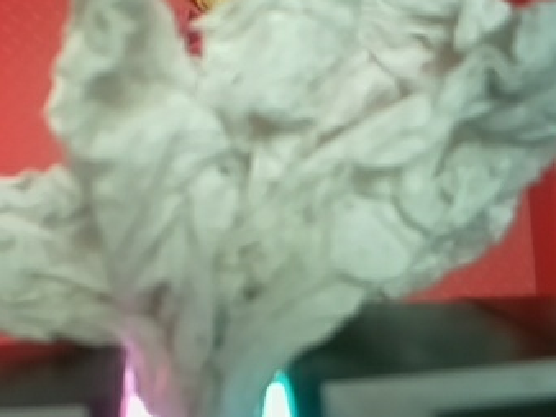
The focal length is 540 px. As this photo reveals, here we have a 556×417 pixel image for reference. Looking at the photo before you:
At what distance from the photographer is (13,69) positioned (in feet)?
0.86

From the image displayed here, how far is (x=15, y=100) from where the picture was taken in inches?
10.28

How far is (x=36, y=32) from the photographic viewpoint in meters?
0.26

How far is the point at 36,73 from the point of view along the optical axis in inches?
10.35

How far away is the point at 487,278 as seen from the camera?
11.80 inches
